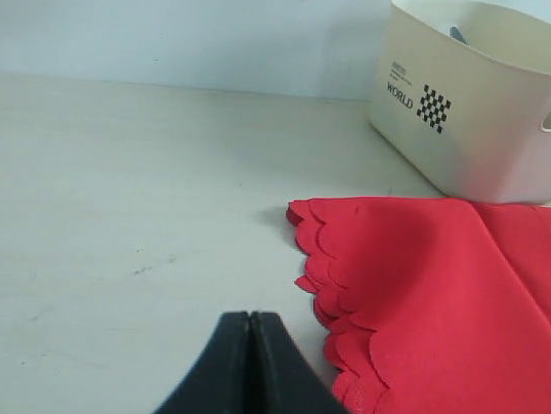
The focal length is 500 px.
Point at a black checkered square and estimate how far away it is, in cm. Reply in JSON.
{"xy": [432, 109], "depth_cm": 50.5}
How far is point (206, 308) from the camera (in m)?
0.35
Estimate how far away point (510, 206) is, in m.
0.48
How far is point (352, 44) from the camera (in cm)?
65.1
